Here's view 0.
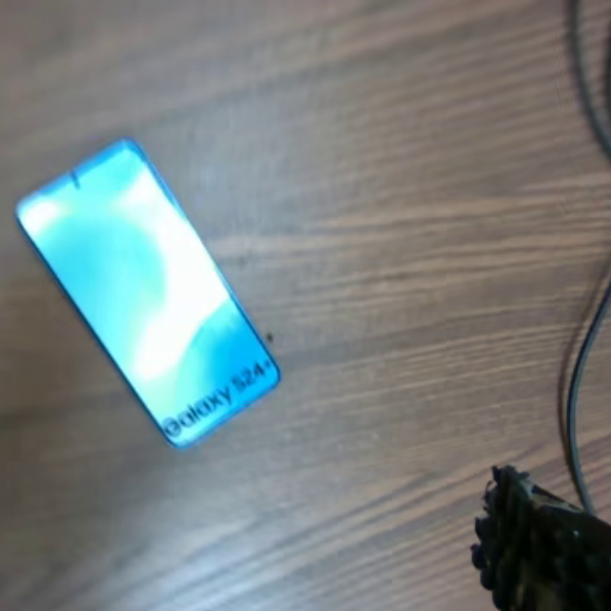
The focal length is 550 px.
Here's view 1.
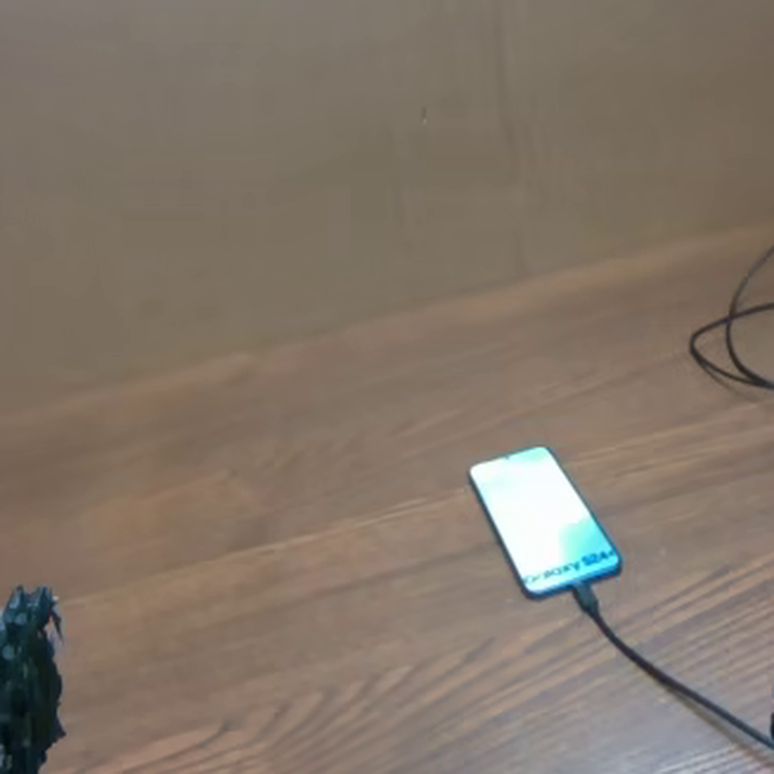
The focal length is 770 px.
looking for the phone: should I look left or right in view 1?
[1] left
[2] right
2
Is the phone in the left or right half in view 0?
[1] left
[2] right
1
